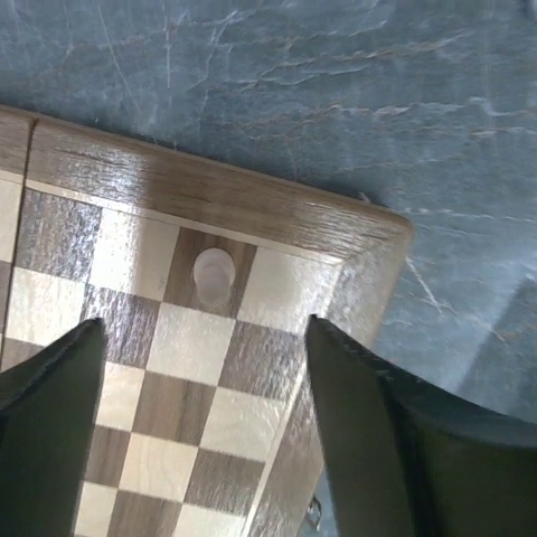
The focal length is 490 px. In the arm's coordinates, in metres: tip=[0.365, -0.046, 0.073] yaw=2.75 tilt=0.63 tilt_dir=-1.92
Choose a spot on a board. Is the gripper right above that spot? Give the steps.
Board: pixel (13, 224)
Going straight down, the gripper lands at: (209, 294)
Error right in the picture ≈ -0.073 m
Error up in the picture ≈ 0.027 m
Picture right, in the arm's axes = (cos(yaw), sin(yaw)) = (cos(2.75), sin(2.75)) = (-0.924, 0.382)
Picture up, in the arm's axes = (-sin(yaw), cos(yaw)) = (-0.382, -0.924)
Move = error right × picture right + error up × picture up = -0.073 × (-0.924, 0.382) + 0.027 × (-0.382, -0.924) = (0.057, -0.053) m
Target = tip + move = (0.365, -0.046) + (0.057, -0.053) = (0.422, -0.099) m
Distance to move = √(0.057² + (-0.053)²) = 0.078 m
Lined up (within 0.02 m)? 0.078 ≥ 0.02, so no
